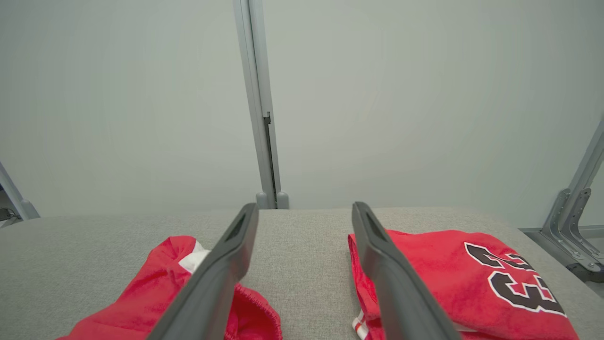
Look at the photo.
does the surface at (482, 36) sit further than 100 cm away from the lens
Return a boolean. False
What's the camera's distance to the surface at (553, 148)? 67.8 cm
So how far away from us is the surface at (300, 140) in this picture? 72.3 cm
Looking at this photo, what's the depth of the surface at (187, 143)? 74.9 cm
depth of the surface at (474, 165) 72.1 cm
